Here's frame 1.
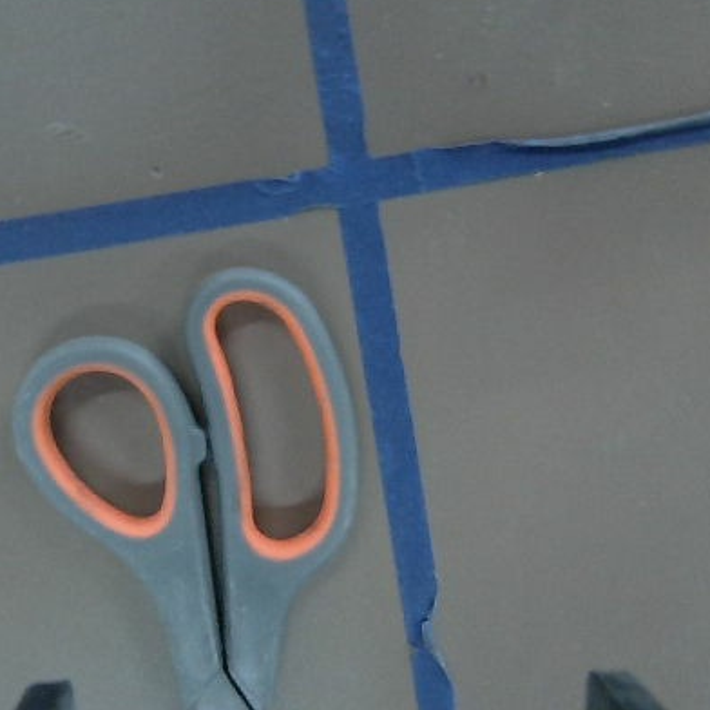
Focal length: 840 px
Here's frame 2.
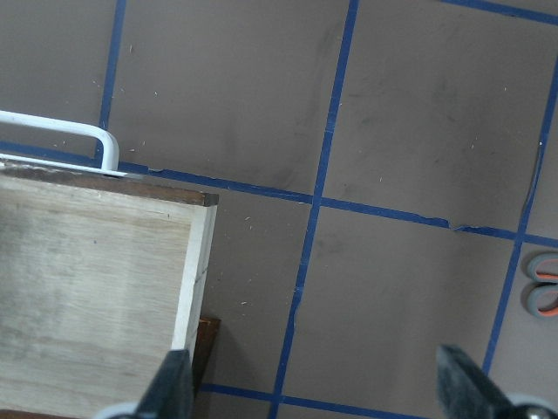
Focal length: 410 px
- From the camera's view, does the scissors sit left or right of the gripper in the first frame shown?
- Left.
